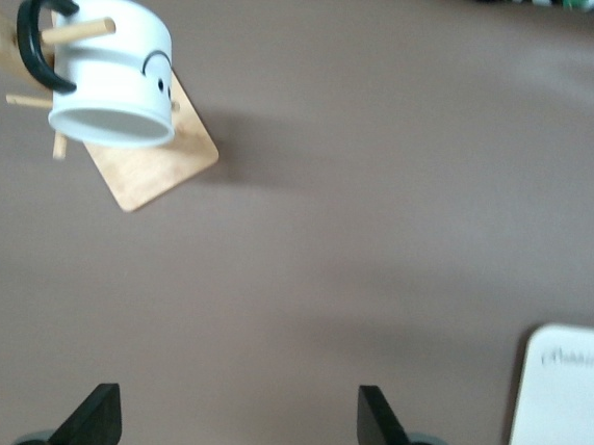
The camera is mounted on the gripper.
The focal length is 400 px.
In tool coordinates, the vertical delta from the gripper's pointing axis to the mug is 6.8 in up.
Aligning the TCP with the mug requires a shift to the left.
